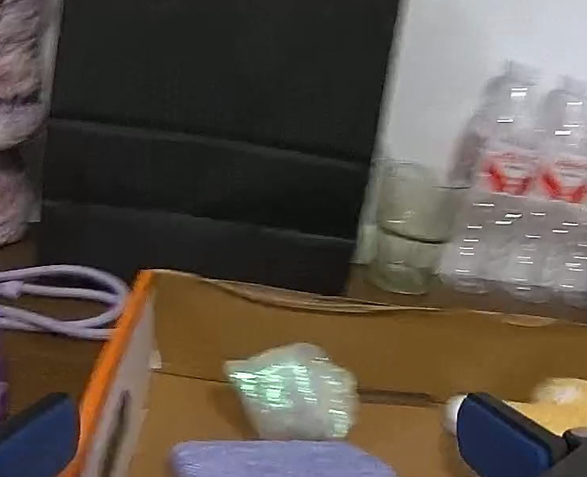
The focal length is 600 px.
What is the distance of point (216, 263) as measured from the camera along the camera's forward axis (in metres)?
0.470

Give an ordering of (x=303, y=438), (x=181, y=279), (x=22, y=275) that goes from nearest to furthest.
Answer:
1. (x=303, y=438)
2. (x=181, y=279)
3. (x=22, y=275)

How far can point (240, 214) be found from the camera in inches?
18.14

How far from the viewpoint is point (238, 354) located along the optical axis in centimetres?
36.3

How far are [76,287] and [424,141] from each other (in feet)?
1.147

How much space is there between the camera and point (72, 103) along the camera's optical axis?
41.7cm

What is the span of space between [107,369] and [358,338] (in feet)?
0.555

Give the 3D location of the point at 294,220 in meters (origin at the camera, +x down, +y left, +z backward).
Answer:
(-0.014, -0.001, -0.465)

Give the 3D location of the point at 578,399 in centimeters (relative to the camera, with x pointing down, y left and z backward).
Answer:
(9.0, -16.3, -30.3)

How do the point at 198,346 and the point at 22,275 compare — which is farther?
the point at 22,275

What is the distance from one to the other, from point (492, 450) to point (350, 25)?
0.360 metres

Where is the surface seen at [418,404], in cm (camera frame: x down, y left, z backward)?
(10.9, -8.3, -37.8)

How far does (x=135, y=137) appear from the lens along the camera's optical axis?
433 millimetres

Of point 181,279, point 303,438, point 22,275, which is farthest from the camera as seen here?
point 22,275

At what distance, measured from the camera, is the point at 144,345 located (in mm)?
328

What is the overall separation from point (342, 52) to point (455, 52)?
0.554ft

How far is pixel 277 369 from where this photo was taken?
1.022 ft

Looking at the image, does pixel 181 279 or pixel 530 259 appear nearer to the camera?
pixel 181 279

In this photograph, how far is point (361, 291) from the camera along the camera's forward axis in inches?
21.38

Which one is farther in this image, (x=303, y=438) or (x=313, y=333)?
(x=313, y=333)

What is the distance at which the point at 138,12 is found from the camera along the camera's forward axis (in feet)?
1.325

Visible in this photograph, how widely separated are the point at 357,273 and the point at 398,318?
21.4 cm

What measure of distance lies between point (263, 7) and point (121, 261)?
0.224 m
